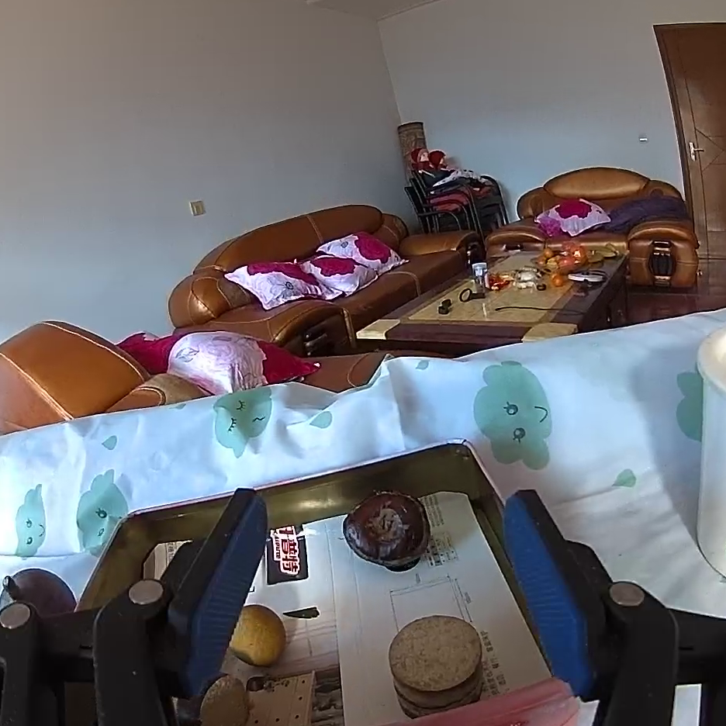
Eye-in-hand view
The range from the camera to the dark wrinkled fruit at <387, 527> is 221 mm.
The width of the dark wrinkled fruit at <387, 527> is 40 mm.
